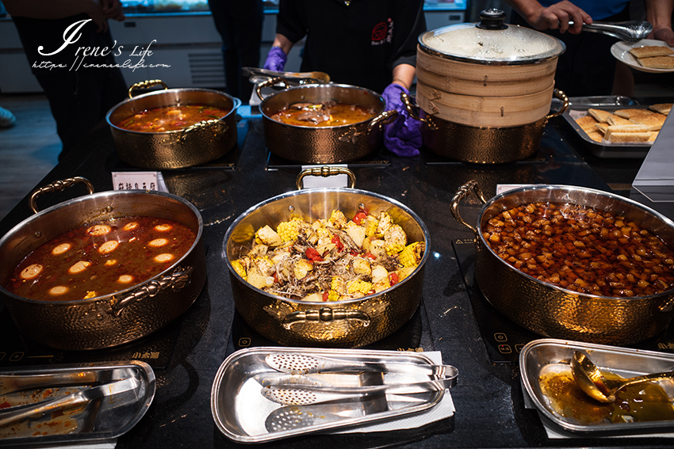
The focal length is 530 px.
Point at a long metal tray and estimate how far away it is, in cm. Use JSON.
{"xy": [301, 420], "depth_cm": 70.1}
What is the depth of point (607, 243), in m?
0.904
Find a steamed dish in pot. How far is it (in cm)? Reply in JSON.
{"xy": [330, 257], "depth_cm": 90.6}
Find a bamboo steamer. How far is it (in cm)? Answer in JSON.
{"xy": [486, 87], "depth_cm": 113.0}
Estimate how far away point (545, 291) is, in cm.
74.4
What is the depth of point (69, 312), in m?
0.734
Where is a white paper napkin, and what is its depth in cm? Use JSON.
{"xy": [415, 417], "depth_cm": 70.3}
